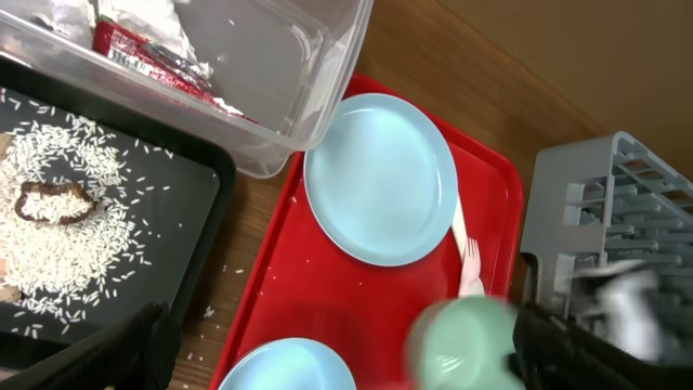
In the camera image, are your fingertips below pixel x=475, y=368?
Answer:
No.
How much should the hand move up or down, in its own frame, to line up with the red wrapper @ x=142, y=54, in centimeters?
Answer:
The TCP, moving up or down in the gripper frame to center on the red wrapper @ x=142, y=54, needs to go 5.2 cm up.
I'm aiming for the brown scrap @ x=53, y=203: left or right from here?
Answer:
Going by the photo, left.
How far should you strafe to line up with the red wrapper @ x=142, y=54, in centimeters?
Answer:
That's 16.0 cm to the left.
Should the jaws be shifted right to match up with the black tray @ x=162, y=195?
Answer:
no
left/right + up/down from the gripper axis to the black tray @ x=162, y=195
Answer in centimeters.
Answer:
To center the black tray @ x=162, y=195 on the tool axis, the gripper moves 15.8 cm to the left and 5.9 cm down.
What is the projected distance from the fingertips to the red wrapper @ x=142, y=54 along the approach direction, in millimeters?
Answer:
Something like 222 mm.
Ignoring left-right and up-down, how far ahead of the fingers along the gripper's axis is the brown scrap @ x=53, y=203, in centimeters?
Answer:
Approx. 14.9 cm.
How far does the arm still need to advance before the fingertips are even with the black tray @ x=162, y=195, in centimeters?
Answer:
About 19.8 cm.
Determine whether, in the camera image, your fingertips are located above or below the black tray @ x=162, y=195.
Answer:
In the camera image, the fingertips are below the black tray @ x=162, y=195.
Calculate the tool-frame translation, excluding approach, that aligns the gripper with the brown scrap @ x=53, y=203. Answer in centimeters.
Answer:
The gripper should go 20.9 cm to the left and 4.1 cm down.
